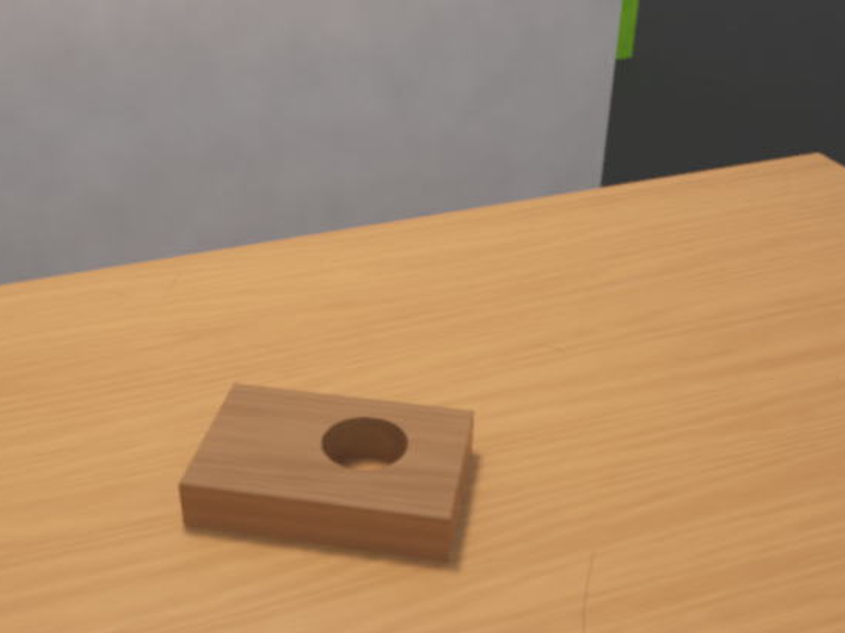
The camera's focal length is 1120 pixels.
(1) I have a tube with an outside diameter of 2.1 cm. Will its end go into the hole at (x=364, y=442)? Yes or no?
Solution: Yes.
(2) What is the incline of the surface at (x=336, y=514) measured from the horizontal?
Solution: 90°.
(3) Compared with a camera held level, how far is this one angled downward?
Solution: 31°.
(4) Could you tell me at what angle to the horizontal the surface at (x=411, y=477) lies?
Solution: 0°.
